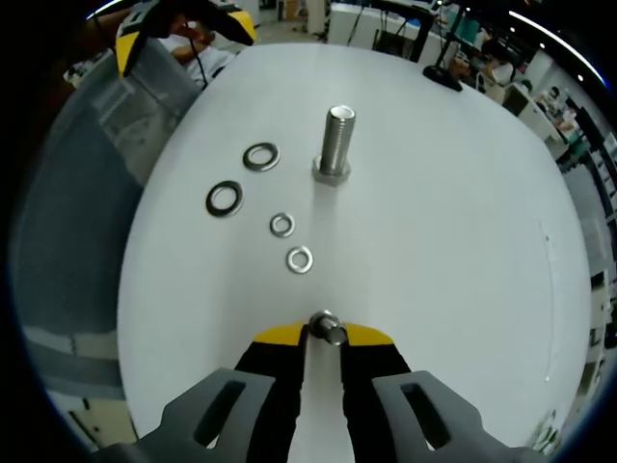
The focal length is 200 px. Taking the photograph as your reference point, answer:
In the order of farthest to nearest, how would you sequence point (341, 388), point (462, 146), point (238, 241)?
point (462, 146), point (238, 241), point (341, 388)

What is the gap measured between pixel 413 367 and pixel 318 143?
21.2 cm

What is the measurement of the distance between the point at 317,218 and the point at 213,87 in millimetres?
287

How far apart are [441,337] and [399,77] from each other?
15.90 inches

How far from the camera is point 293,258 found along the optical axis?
143 millimetres

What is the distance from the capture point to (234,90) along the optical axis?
0.22 m

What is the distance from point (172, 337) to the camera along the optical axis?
0.370ft

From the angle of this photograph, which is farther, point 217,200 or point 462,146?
point 462,146

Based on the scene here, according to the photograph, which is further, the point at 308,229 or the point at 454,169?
the point at 454,169

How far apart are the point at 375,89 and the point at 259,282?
29.9 centimetres

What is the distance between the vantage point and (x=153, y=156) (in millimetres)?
188

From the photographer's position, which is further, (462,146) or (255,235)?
(462,146)

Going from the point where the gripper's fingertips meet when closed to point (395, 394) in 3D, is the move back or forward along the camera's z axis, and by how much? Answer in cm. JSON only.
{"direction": "back", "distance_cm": 7.9}

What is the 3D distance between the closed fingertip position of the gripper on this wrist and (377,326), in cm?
3.9

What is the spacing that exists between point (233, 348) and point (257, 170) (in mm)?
145

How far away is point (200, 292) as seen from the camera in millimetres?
128

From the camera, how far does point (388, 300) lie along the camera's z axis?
13.5cm

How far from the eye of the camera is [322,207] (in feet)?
0.52

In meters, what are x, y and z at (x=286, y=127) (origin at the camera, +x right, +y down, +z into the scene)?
(-0.031, -0.112, 0.191)

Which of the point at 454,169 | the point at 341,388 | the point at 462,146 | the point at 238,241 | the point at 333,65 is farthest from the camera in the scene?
the point at 333,65

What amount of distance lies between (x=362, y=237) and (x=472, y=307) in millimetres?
123

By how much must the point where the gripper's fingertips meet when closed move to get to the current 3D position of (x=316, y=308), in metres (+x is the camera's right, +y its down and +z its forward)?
(-0.004, -0.013, 0.006)

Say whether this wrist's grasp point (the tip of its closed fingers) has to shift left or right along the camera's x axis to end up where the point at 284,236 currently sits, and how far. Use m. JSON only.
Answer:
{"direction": "left", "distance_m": 0.027}

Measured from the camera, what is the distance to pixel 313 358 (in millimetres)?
118

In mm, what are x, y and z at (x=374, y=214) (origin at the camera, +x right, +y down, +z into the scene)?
(47, -16, 159)

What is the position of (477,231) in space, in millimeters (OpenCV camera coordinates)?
(166, -4, 163)

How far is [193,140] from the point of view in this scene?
183mm
